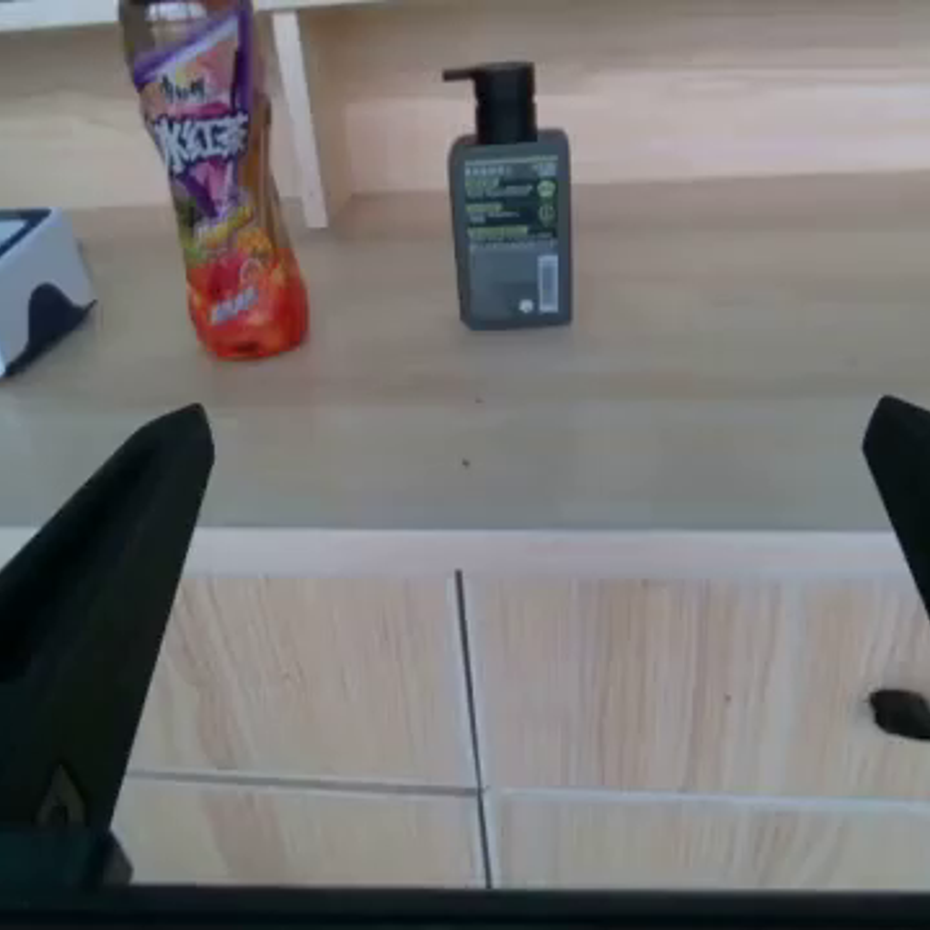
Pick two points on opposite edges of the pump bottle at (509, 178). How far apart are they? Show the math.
Real span ≈ 13.5 cm
Opposite edges: (503, 62), (517, 328)
Span in the image = sqrt((517 - 503)^2 + (328 - 62)^2) = 266 px
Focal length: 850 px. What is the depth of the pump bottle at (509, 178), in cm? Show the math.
Depth = focal length * real span / span in the image = 850 * 13.5 / 266 = 43.1 cm
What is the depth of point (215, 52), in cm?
37.8
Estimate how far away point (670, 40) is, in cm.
66.6
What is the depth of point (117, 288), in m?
0.584
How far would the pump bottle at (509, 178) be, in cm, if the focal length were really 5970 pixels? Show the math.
Depth = focal length * real span / span in the image = 5970 * 13.5 / 266 = 303.0 cm
